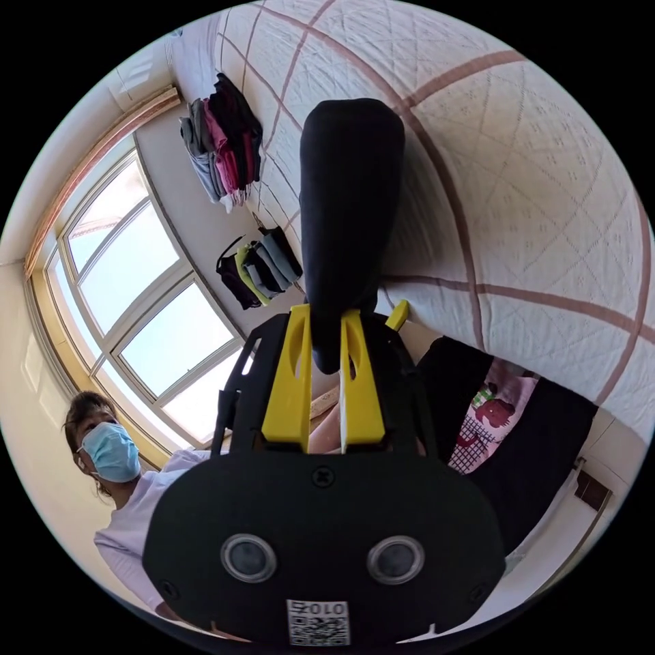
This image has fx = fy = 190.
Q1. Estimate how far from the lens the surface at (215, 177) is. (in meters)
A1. About 0.377 m

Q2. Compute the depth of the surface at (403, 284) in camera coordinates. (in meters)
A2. About 0.275 m

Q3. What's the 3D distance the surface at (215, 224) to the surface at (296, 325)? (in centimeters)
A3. About 126.8 cm

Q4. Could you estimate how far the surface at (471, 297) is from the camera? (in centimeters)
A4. About 17.5 cm

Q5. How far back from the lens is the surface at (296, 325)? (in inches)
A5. About 4.0 in

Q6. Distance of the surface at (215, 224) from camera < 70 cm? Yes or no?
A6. No

